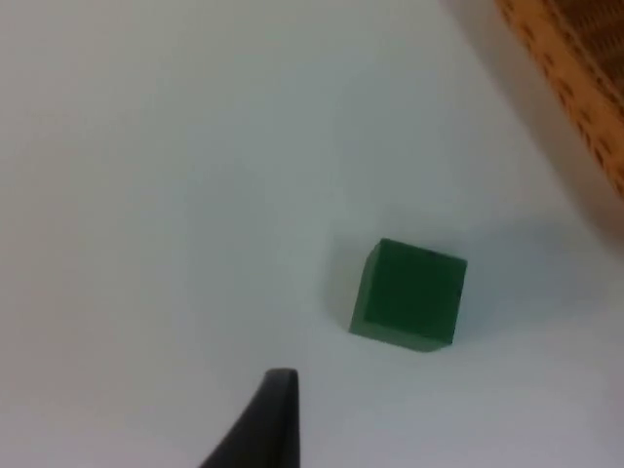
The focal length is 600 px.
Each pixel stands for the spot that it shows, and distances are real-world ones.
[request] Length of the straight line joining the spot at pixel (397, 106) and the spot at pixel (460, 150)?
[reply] Roughly 5.3 cm in a straight line.
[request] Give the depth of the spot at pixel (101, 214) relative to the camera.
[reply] 36.9 cm.
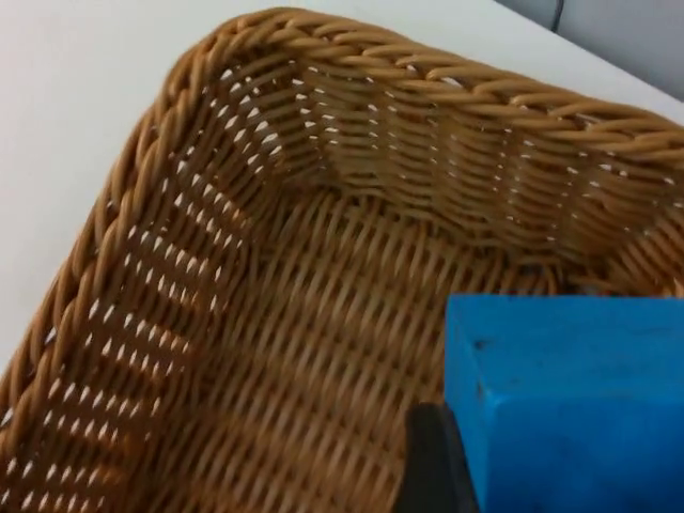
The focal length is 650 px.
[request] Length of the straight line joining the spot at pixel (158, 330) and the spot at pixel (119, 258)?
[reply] Roughly 3.3 cm in a straight line.
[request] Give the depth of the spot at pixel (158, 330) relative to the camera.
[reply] 21.5 cm.
